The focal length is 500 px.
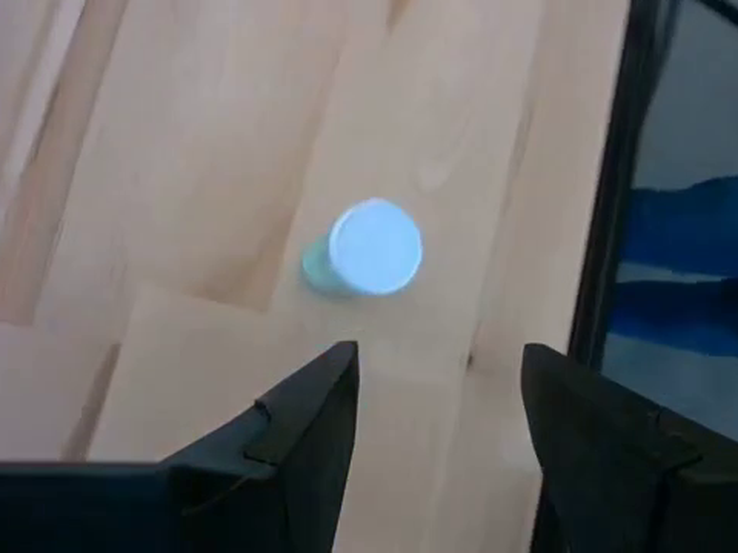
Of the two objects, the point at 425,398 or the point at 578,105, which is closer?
the point at 425,398

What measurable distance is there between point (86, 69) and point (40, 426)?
0.410 feet

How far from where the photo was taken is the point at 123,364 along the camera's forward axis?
0.183m

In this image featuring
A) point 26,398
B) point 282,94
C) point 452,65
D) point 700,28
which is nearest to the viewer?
point 26,398

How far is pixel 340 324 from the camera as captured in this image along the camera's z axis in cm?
20.9

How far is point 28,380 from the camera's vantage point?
0.173 m

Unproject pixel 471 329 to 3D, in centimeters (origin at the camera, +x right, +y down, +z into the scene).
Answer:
(4.8, 2.5, 23.0)

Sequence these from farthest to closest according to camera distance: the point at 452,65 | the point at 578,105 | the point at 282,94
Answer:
the point at 578,105
the point at 452,65
the point at 282,94

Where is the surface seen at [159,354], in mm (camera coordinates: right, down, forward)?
(-76, 28, 187)

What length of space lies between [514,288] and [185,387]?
5.97 inches

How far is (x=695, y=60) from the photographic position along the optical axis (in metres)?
1.518

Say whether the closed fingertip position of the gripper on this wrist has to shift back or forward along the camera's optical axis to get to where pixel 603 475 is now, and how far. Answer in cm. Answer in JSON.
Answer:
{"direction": "back", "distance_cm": 3.9}

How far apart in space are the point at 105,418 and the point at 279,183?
0.350ft

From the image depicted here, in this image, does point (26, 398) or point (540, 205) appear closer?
point (26, 398)

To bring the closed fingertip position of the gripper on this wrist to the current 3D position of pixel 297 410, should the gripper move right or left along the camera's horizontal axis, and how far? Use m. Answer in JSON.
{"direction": "left", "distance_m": 0.028}

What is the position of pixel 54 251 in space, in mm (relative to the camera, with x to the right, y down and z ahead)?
(-108, -9, 178)

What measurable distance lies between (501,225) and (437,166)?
0.141 feet

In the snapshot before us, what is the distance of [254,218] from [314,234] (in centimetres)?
2.5

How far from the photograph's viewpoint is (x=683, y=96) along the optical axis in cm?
148.6

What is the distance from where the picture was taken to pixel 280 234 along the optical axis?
203 millimetres

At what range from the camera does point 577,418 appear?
3.04 inches

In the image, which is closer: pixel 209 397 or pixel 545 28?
pixel 209 397

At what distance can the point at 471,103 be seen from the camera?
23.6 centimetres

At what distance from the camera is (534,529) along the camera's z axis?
0.223 m

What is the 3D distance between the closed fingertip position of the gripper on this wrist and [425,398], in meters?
0.117

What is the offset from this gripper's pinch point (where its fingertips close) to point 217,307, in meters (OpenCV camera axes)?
(-0.075, -0.008, 0.086)

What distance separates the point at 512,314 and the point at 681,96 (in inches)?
64.90
